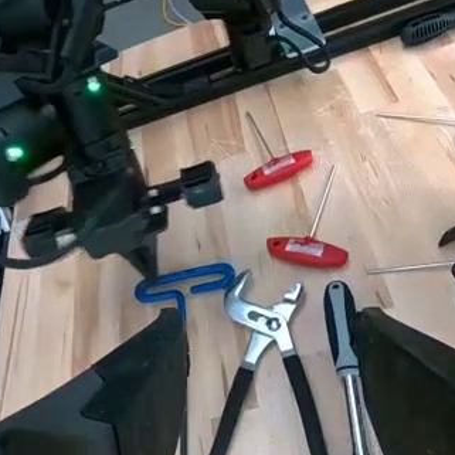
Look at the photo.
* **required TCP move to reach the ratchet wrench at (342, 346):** right by 0.078 m; down by 0.146 m; forward by 0.218 m
